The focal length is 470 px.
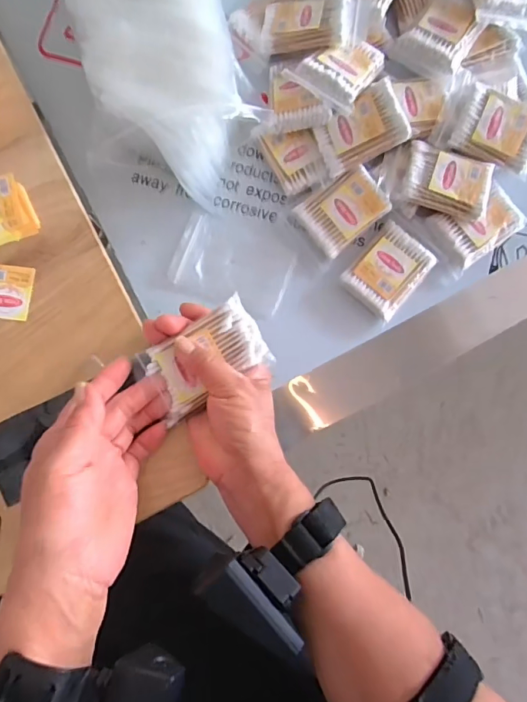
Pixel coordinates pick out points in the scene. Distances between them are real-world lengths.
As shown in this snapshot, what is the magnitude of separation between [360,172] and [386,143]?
0.100ft

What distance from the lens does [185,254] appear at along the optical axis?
426 mm

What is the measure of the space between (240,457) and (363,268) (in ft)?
0.681

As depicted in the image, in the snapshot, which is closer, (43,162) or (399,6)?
(43,162)

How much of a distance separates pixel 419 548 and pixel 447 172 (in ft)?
2.285

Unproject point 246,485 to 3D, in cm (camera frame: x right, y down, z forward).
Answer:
(-1.2, 9.1, 31.5)

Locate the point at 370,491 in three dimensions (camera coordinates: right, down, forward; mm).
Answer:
(201, 266, 878)

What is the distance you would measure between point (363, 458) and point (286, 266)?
0.557m

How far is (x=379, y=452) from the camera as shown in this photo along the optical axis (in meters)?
0.876

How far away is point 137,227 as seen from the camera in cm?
43.2

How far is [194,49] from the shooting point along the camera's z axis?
37.7 cm

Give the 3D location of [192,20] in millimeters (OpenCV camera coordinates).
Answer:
(-58, -270, 380)

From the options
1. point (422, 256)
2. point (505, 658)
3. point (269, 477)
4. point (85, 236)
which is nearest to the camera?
point (269, 477)

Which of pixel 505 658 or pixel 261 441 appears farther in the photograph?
pixel 505 658

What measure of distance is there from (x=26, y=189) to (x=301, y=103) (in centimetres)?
24.2

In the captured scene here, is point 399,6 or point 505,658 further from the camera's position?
point 505,658

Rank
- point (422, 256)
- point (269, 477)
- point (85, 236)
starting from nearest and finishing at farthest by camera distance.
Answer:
point (269, 477) < point (85, 236) < point (422, 256)

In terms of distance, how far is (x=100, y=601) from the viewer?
0.263 meters

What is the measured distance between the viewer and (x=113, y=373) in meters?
0.334

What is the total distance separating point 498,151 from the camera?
1.322ft

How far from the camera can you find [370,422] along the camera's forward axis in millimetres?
877

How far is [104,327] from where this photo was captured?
0.362 m

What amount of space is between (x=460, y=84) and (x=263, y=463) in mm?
366
